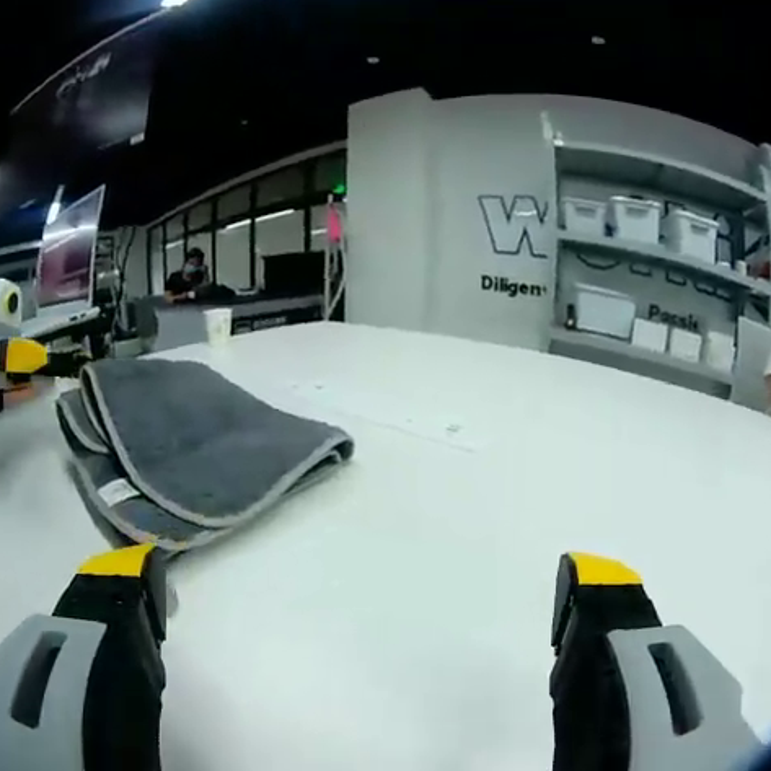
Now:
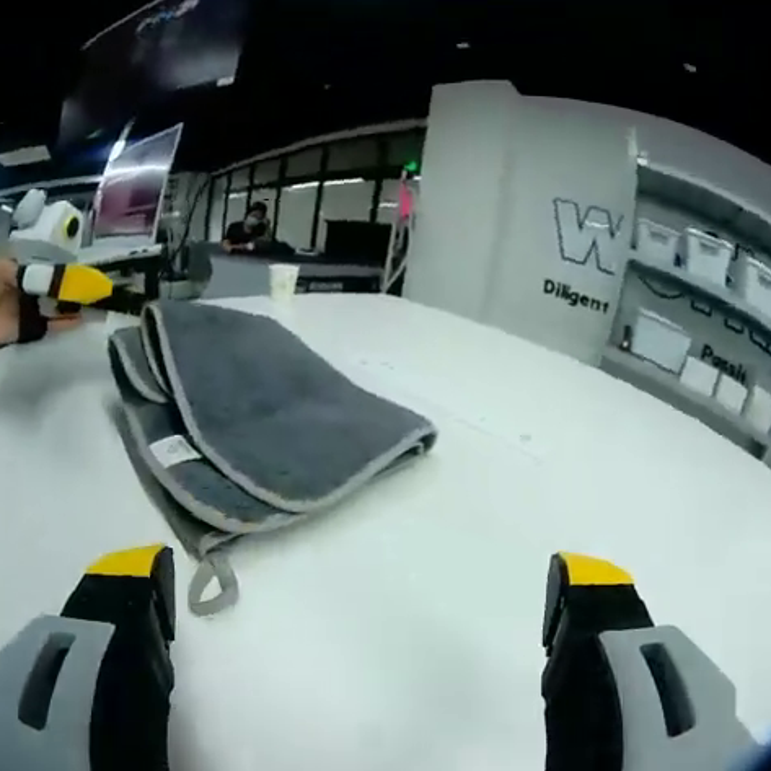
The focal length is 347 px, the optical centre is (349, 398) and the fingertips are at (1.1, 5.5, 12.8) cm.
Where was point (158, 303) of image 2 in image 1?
[95, 364]
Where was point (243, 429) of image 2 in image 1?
[174, 463]
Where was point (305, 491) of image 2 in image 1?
[227, 508]
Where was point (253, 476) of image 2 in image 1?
[182, 502]
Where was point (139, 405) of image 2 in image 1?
[85, 456]
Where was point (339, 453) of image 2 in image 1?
[259, 472]
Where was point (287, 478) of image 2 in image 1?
[212, 499]
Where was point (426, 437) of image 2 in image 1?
[340, 445]
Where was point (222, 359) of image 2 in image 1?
[156, 406]
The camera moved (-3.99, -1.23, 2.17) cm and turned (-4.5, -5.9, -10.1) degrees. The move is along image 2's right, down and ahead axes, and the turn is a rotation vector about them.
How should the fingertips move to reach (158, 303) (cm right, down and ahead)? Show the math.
In image 1: (95, 364)
Lens distortion: too large to triangulate
Depth ~ 24.2 cm
Right of the camera ~ -15.4 cm
Down from the camera ~ -7.7 cm
Offset = (right, down, depth) - fingertips = (-15.4, -7.7, 24.2) - (1.1, 5.5, 12.8) = (-16.5, -13.2, 11.4) cm
Would the fingertips close on that exact spot? no
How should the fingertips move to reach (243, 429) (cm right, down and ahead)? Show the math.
In image 1: (174, 463)
Lens distortion: too large to triangulate
Depth ~ 23.2 cm
Right of the camera ~ -7.3 cm
Down from the camera ~ 2.1 cm
Offset = (right, down, depth) - fingertips = (-7.3, 2.1, 23.2) - (1.1, 5.5, 12.8) = (-8.4, -3.4, 10.4) cm
Would the fingertips close on that exact spot? no
